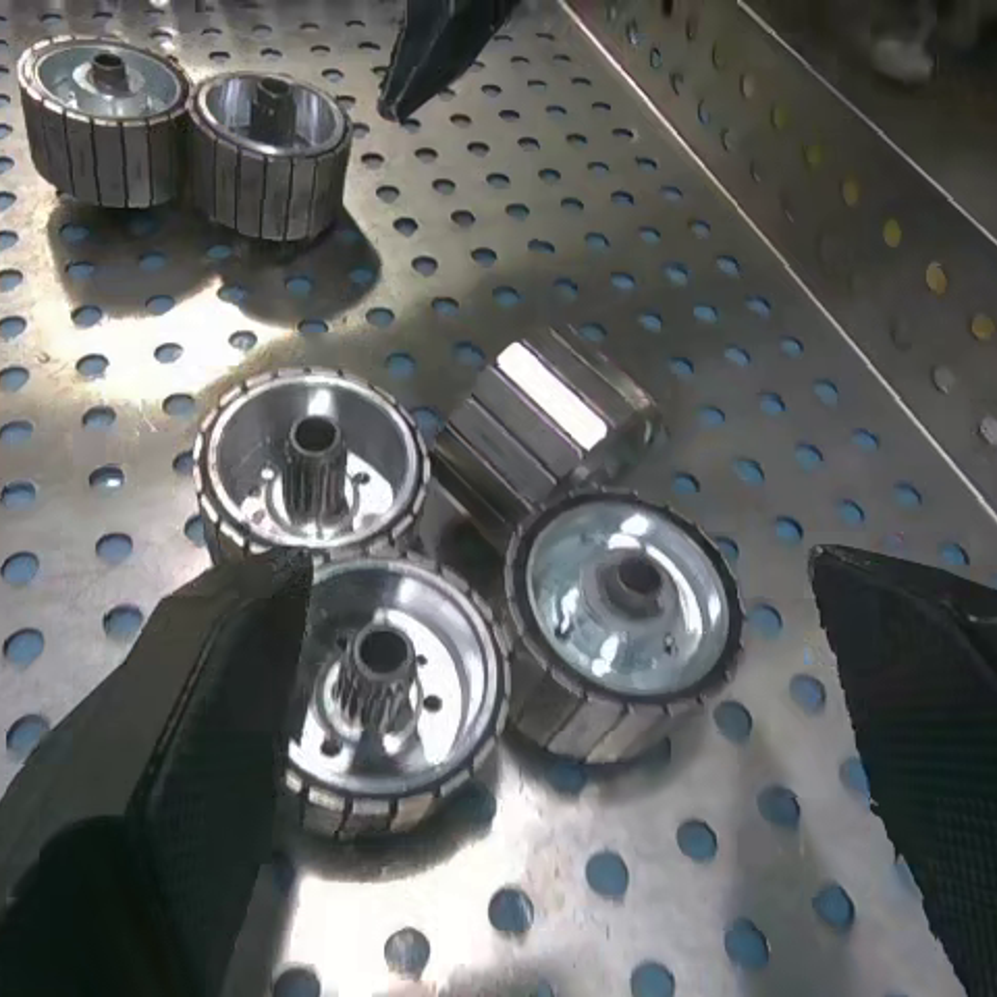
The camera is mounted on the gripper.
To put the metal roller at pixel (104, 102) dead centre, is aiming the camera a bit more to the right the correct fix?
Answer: no
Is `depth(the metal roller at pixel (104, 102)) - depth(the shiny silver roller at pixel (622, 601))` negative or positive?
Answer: positive
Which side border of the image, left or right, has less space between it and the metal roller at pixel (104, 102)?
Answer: left
